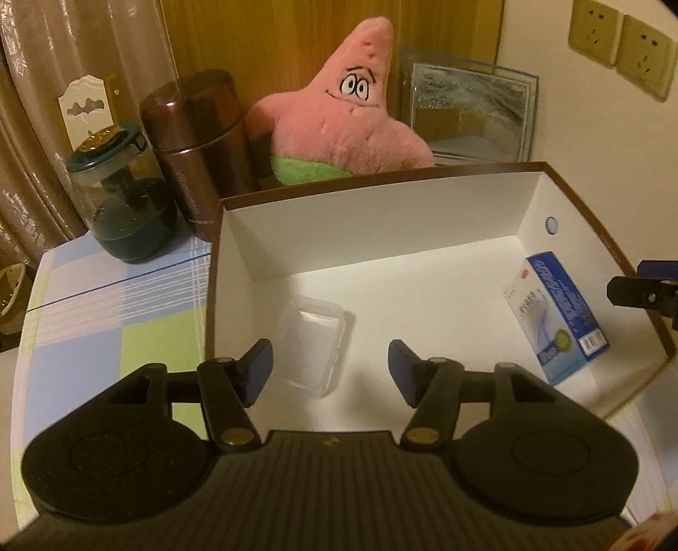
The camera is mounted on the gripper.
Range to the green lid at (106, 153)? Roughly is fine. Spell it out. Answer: twenty-six centimetres
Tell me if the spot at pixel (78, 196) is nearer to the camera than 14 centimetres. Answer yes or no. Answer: no
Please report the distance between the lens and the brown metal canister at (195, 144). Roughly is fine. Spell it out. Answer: twenty-nine centimetres
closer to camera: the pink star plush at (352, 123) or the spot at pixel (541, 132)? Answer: the pink star plush at (352, 123)
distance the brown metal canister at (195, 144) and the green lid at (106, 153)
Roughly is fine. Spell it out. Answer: eleven centimetres
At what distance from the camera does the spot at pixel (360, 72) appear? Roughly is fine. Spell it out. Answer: thirty-two centimetres
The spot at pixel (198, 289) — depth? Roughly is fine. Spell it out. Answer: thirty-four centimetres
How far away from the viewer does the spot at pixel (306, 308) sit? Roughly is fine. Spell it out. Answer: thirty-two centimetres
